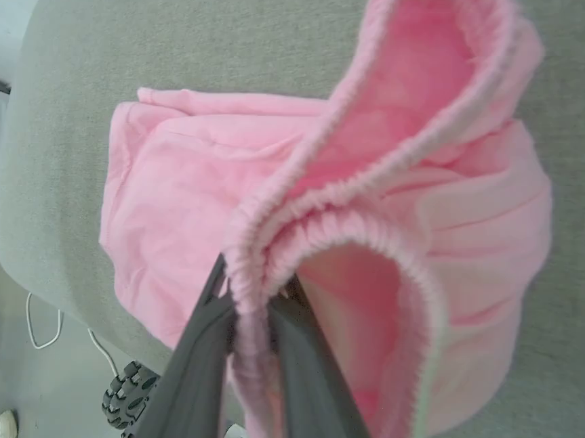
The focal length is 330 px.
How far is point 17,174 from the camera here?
0.362 meters

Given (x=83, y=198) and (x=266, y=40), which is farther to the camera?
(x=83, y=198)

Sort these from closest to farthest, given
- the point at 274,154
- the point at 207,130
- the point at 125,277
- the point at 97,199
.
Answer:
the point at 274,154, the point at 207,130, the point at 125,277, the point at 97,199

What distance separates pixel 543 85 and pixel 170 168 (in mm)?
196

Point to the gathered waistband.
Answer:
(365, 165)

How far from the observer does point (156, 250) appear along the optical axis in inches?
8.72

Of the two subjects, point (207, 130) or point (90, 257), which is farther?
point (90, 257)

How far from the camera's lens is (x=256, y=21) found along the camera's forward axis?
8.07 inches

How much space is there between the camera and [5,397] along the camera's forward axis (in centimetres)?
121.6

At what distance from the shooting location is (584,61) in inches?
5.17

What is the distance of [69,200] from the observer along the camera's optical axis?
0.297 metres

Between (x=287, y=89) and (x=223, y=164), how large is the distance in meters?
0.057

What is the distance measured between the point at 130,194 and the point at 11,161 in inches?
11.33

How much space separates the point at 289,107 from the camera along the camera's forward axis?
184 millimetres

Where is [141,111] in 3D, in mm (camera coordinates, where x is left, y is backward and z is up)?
(112, -235, 80)

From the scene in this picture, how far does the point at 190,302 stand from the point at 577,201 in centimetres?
19.7

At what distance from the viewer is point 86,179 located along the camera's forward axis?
28.3cm

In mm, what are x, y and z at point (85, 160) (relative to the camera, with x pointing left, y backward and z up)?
(190, -285, 54)
